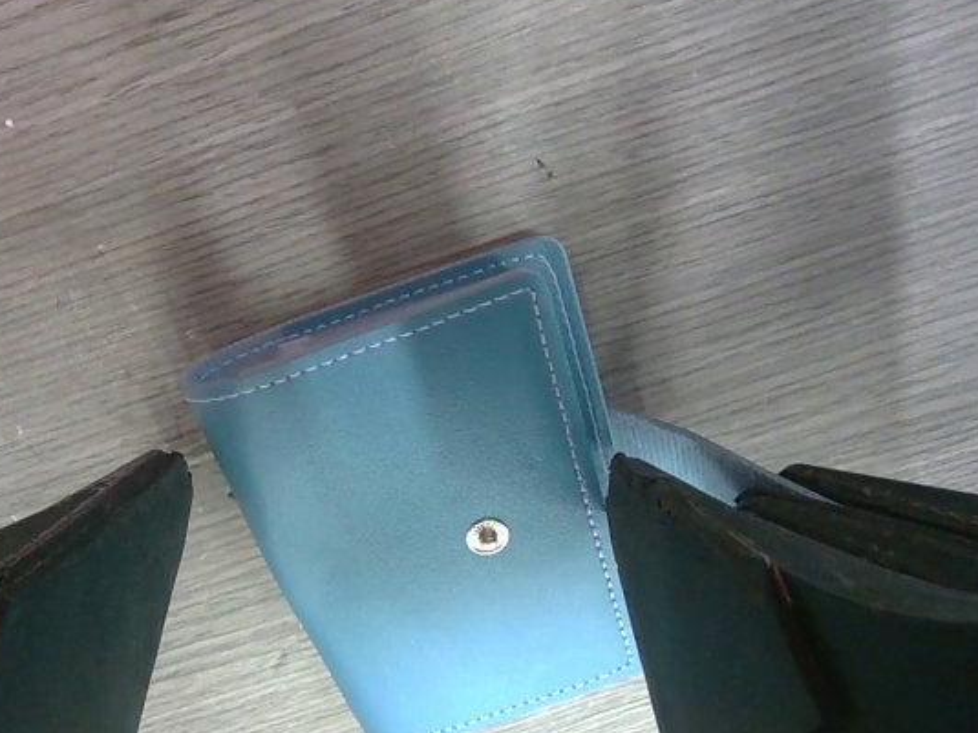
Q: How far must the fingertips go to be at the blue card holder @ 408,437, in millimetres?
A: About 15mm
